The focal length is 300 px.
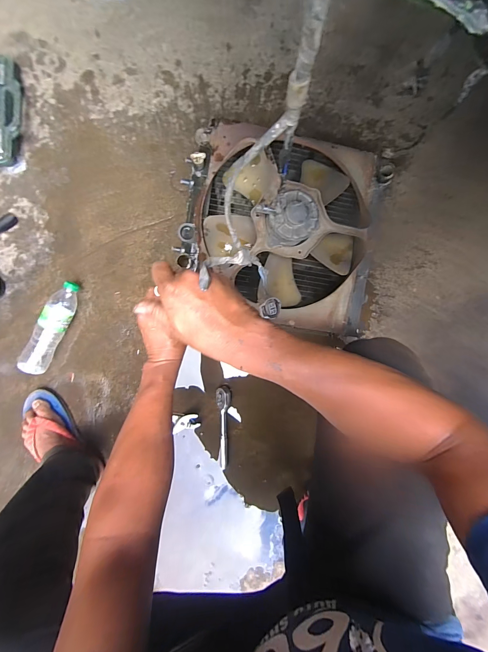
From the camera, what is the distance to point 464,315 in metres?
0.67

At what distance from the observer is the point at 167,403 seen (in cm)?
42.5

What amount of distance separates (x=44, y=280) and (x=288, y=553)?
0.74m

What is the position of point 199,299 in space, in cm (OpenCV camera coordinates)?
(-4.5, -2.7, 30.2)

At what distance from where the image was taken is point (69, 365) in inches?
27.91

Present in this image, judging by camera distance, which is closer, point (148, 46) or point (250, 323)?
point (250, 323)

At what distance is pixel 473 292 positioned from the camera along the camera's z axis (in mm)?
664

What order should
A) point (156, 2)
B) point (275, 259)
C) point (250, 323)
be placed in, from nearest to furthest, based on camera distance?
point (250, 323) → point (275, 259) → point (156, 2)

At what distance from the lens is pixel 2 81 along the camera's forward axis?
65.0 centimetres

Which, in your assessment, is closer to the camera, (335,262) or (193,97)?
(335,262)

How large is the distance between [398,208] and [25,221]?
2.815 ft

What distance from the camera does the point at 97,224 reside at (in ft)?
2.25

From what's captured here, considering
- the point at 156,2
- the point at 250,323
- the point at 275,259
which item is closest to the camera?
the point at 250,323

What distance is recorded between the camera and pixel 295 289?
20.56 inches

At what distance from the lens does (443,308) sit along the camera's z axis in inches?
26.27

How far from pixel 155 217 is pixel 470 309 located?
2.433 ft

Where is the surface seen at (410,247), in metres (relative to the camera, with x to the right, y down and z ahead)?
(0.375, -0.177, 0.669)

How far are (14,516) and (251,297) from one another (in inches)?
19.03

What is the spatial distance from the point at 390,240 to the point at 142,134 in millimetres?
612

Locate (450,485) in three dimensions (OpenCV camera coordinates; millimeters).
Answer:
(170, 131, 245)

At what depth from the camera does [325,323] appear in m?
0.55

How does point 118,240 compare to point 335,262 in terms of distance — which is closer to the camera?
point 335,262

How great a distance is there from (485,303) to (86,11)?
1.11 m
